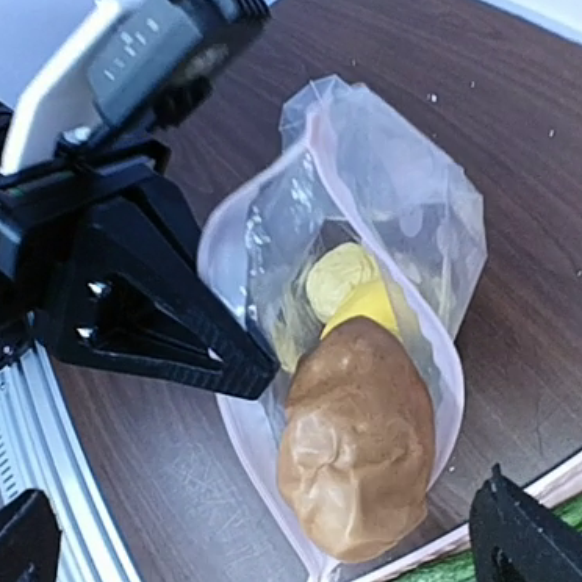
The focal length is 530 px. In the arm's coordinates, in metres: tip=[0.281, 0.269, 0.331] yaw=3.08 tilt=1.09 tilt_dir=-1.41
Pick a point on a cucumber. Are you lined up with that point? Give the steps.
Cucumber: pixel (446, 574)
Spot straight below the gripper: (345, 533)
Offset right in the image ≈ 0.011 m
Offset up in the image ≈ -0.024 m
Image right, in the arm's axes = (cos(yaw), sin(yaw)) = (cos(3.08), sin(3.08)) = (-0.998, 0.062)
Image up, in the arm's axes = (-sin(yaw), cos(yaw)) = (-0.062, -0.998)
Move = offset right · image right + offset up · image up = 0.011 · (-0.998, 0.062) + (-0.024) · (-0.062, -0.998) = (-0.009, 0.025) m
Target = tip + move = (0.281, 0.269) + (-0.009, 0.025) = (0.272, 0.294) m
Length of the move = √((-0.009)² + 0.025²) = 0.027 m
Lined up (within 0.02 m)? 0.027 ≥ 0.02, so no
